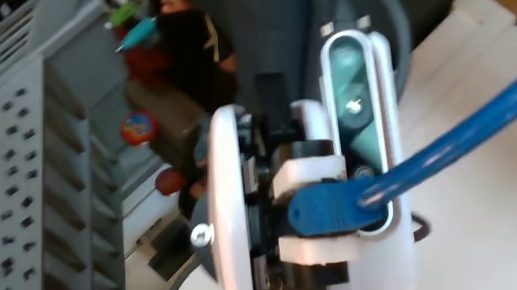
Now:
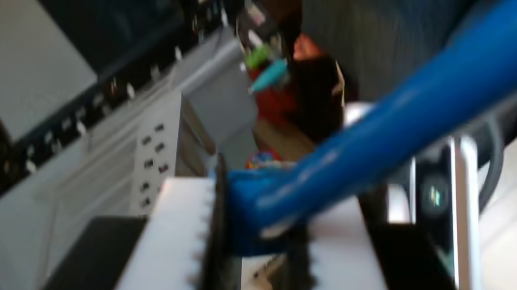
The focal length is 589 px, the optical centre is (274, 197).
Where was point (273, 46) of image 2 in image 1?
[139, 3]
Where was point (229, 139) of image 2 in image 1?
[100, 103]
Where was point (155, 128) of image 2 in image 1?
[16, 93]
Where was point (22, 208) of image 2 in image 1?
out of view
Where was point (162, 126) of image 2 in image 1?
[23, 91]
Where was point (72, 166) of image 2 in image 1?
out of view
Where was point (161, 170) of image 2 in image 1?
[27, 138]
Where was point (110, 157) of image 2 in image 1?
out of view
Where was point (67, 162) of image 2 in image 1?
out of view
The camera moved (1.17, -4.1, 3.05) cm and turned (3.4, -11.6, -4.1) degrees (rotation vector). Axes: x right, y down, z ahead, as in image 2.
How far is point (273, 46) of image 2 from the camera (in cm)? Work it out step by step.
Match in image 1: (139, 3)
Lens distortion: small
Corrected for the turn = (139, 3) rotated by (-3.4, 11.6, 4.1) degrees = (274, 40)
Shift in y = 40 - 46 = -6 px, too small to triangulate
Depth by eye ≈ 294.8 cm
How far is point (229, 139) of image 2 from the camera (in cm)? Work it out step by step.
Match in image 1: (100, 103)
Lens distortion: small
Corrected for the turn = (100, 103) rotated by (-3.4, 11.6, 4.1) degrees = (230, 134)
Shift in y = 134 - 139 = -5 px, too small to triangulate
Depth by eye ≈ 456.6 cm
